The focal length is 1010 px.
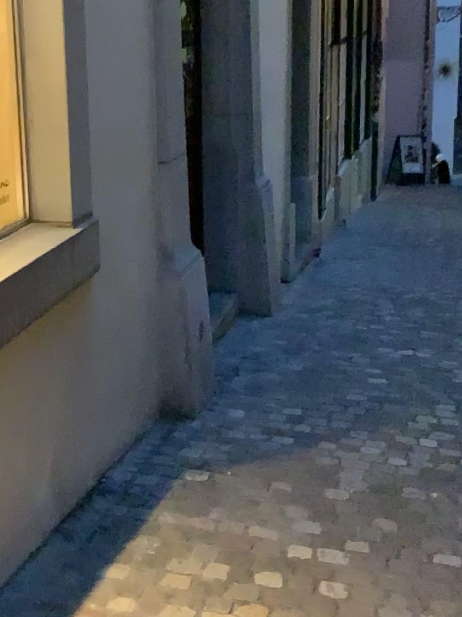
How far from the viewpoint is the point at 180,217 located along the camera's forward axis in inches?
175

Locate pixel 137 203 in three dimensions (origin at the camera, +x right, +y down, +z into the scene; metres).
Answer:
(-0.35, -0.40, 3.81)

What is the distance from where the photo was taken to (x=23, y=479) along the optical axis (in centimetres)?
289

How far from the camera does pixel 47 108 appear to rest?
3018 millimetres

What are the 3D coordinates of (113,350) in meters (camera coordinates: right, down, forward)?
(-0.42, 0.15, 3.62)

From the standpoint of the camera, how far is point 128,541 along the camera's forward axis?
3096mm

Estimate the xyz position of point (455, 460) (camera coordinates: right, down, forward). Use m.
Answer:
(0.86, 0.58, 4.01)

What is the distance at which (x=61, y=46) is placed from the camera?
3017 mm

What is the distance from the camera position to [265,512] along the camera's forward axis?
339 cm

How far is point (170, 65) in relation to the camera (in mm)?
4103

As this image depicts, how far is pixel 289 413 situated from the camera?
451 centimetres

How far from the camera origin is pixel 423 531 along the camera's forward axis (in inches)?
131
